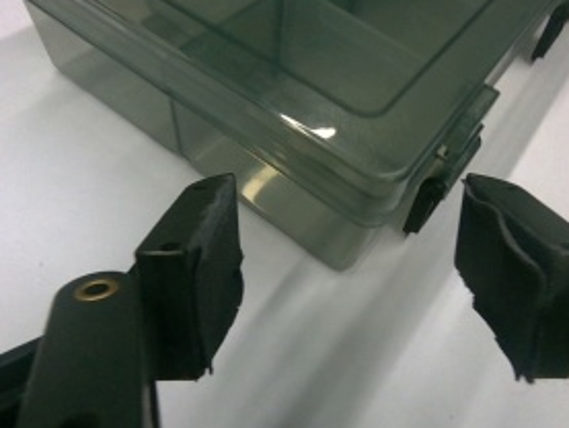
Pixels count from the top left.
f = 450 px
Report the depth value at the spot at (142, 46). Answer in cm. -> 11.1
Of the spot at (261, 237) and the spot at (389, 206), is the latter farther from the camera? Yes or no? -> no
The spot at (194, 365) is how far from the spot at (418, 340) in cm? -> 6.9
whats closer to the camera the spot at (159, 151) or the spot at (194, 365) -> spot at (194, 365)
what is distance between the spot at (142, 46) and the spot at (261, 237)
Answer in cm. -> 5.9
